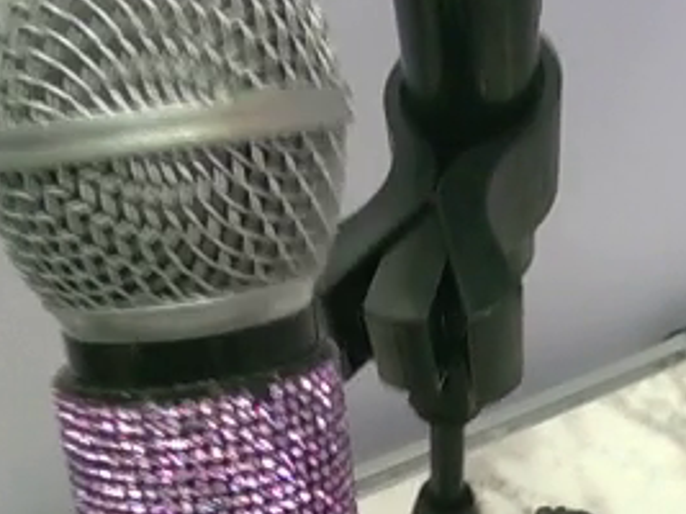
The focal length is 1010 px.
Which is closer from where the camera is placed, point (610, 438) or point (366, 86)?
point (366, 86)

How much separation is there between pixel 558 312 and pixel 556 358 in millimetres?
36

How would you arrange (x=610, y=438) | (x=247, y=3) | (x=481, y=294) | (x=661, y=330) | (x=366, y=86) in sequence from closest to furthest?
(x=247, y=3)
(x=481, y=294)
(x=366, y=86)
(x=610, y=438)
(x=661, y=330)

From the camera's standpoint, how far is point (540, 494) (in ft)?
1.699

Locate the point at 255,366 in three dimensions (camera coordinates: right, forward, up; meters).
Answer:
(-0.011, 0.129, -0.014)

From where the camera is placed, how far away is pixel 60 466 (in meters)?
0.487

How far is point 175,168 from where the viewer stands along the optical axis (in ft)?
0.389

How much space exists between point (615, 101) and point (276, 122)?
44.0 cm

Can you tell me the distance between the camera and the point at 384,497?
522 mm

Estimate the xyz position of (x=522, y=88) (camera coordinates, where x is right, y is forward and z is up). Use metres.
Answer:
(0.043, 0.252, 0.040)

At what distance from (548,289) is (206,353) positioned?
0.477 metres

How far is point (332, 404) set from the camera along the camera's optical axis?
0.445 feet

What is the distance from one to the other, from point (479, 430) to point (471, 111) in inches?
13.53

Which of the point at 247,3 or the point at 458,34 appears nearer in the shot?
the point at 247,3

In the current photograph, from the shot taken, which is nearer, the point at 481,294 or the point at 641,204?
the point at 481,294

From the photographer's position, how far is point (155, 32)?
0.120 metres

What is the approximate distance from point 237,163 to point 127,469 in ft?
0.135

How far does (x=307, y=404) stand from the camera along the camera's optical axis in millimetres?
131

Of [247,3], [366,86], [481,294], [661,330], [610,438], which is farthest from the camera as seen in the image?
[661,330]

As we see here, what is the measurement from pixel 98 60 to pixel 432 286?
0.127 metres

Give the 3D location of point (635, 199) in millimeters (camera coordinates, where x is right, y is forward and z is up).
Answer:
(163, 577, 31)

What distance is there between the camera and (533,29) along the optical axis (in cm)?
24.5

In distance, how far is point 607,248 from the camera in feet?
1.933
